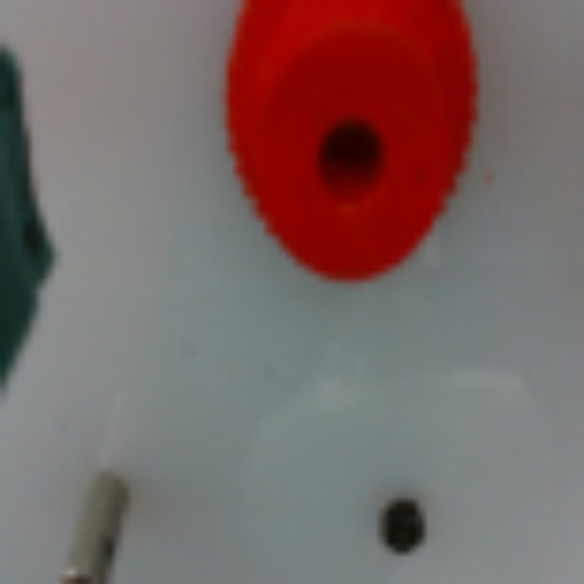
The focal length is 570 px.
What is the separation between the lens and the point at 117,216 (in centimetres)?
27.2

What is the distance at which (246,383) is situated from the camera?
289mm

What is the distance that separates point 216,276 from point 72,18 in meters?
0.144

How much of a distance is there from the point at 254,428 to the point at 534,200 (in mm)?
184

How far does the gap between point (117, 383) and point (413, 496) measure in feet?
0.570

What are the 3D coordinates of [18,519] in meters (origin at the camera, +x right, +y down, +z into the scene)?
(-0.178, 0.148, 0.334)

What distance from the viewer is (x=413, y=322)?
0.273m

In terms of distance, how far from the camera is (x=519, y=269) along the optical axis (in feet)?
0.875

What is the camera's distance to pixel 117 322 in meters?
0.289

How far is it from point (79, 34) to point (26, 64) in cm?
3.3

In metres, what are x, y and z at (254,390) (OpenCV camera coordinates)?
(-0.020, 0.051, 0.290)

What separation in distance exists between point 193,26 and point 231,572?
0.303 m

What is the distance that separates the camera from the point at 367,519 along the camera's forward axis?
30.3 centimetres

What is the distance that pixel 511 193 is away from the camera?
25.6 centimetres

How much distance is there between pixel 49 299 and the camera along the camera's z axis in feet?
0.945

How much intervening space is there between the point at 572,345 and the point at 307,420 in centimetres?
14.6

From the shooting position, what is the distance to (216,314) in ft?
0.915

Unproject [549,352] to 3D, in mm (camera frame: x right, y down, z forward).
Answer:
(135, 32, 279)
